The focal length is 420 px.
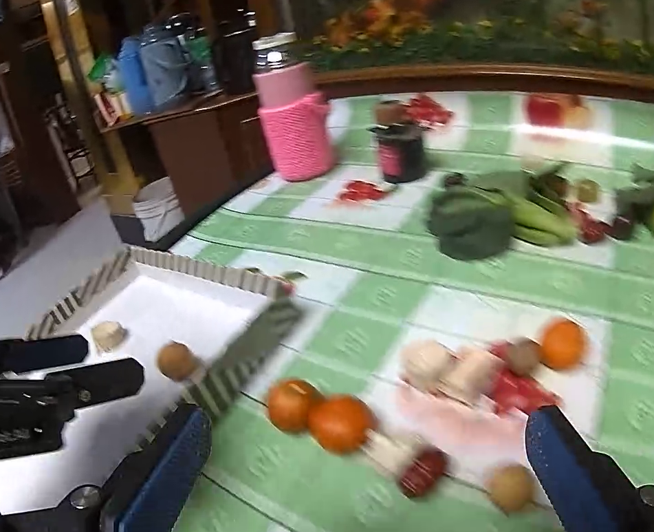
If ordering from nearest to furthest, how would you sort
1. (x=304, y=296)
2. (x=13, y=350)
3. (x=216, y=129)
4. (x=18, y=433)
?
(x=18, y=433) → (x=13, y=350) → (x=304, y=296) → (x=216, y=129)

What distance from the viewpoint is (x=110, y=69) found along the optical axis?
1.604 m

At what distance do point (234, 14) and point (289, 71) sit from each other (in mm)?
1263

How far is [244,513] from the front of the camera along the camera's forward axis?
0.191 metres

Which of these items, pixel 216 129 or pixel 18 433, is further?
pixel 216 129

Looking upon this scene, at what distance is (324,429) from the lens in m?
0.203

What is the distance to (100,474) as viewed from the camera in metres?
0.223

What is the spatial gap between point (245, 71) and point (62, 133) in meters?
3.551

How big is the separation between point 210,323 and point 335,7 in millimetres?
1298

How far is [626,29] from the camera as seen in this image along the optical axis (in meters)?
0.830

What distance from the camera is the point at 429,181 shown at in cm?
45.8

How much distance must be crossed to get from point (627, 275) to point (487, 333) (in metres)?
0.132

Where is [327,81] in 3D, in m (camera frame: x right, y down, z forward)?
(-0.009, -0.604, 1.297)

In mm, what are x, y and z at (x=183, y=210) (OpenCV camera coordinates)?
(-646, -254, 1825)

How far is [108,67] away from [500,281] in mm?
1968

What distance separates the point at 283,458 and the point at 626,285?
10.50 inches

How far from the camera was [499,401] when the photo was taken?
8.37 inches

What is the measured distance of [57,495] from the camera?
0.696 ft

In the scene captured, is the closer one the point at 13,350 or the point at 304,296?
the point at 13,350

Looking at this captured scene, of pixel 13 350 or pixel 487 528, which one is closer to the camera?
pixel 487 528

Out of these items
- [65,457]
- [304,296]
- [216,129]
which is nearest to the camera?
[65,457]

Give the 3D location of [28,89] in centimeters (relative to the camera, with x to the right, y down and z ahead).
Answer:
(-259.0, -153.7, 273.3)

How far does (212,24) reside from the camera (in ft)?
4.547
